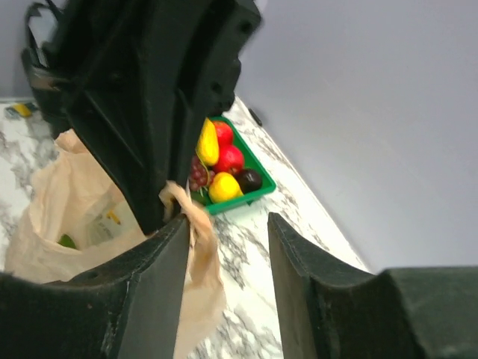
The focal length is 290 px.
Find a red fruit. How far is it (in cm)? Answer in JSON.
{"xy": [231, 157], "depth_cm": 66.7}
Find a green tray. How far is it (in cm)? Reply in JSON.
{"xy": [252, 164], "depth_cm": 71.0}
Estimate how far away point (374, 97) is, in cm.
63.1
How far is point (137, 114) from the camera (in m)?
0.144
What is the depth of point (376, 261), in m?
0.706
